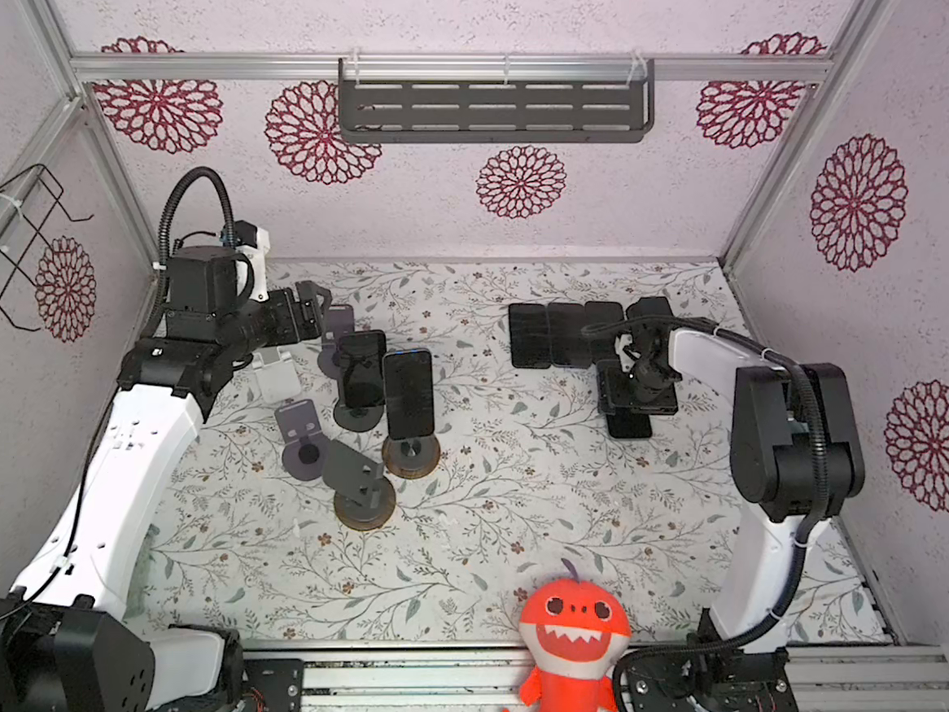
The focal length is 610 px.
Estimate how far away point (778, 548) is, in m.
0.58
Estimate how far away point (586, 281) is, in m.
1.21
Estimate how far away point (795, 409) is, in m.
0.59
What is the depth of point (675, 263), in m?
1.25
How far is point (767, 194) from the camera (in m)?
1.13
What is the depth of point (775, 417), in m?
0.55
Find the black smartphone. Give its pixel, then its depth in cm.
(530, 344), 110.2 cm
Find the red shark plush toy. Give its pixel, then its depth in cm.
(570, 623), 73.2 cm
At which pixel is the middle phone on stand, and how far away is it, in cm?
(411, 373), 85.8 cm
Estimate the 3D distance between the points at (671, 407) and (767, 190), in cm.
49.8
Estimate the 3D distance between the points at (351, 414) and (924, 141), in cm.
90.9
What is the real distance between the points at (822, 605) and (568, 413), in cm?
42.4
